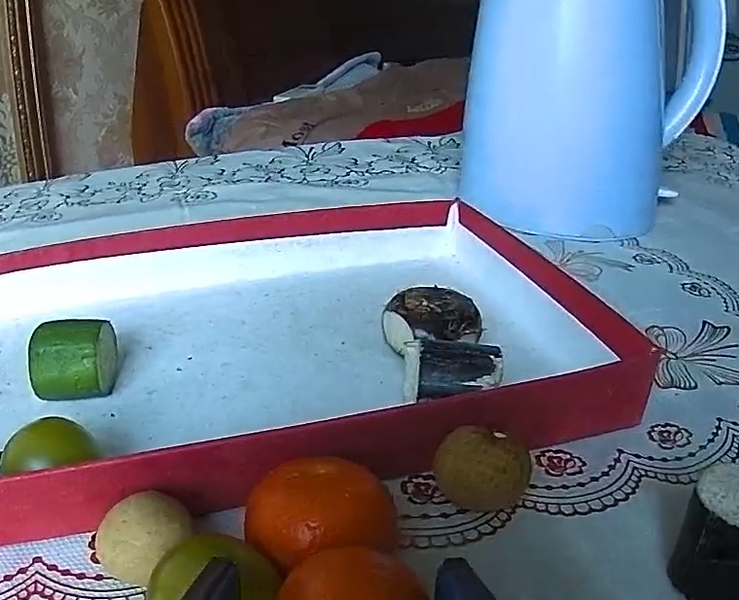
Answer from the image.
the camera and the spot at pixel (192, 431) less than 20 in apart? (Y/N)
Y
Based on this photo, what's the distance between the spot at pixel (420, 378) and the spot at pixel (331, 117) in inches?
40.7 in
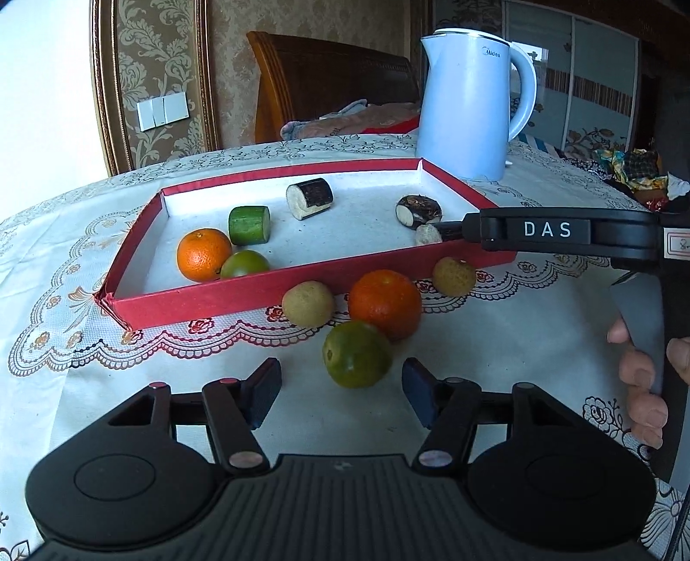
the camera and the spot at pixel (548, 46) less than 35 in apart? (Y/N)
N
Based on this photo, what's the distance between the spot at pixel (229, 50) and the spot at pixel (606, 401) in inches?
52.7 in
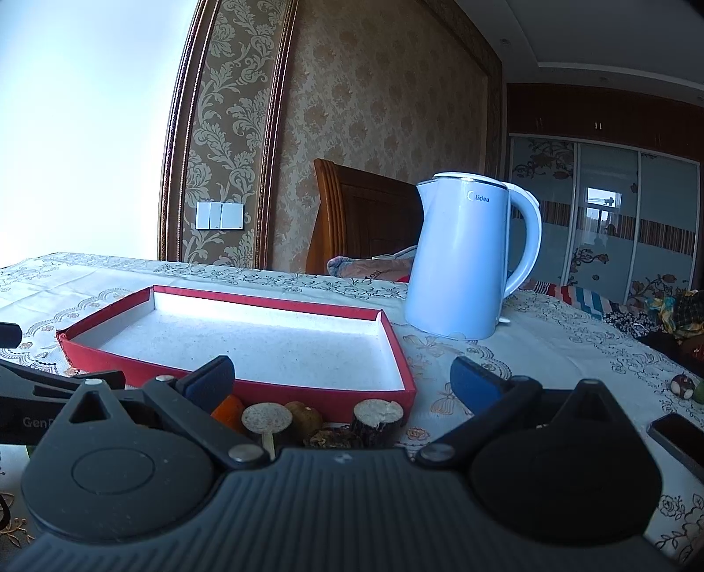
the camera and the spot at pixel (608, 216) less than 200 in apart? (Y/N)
Y
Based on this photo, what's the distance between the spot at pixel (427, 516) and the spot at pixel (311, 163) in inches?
55.4 in
